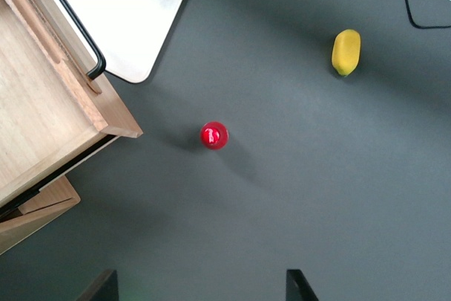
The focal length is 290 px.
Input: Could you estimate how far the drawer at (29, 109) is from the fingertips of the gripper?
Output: 41.9 cm
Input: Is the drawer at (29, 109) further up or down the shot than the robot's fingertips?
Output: up
